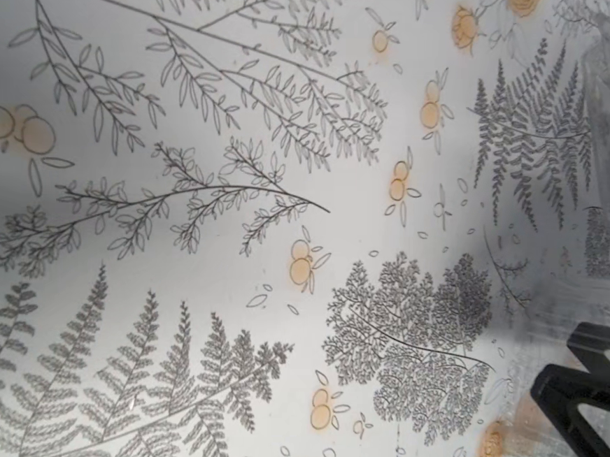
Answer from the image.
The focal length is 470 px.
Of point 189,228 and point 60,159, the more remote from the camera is point 189,228.
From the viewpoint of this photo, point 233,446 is 17 cm away.
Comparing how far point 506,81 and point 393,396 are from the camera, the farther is point 506,81.
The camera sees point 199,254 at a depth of 15 cm.
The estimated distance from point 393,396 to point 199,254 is 12 cm.
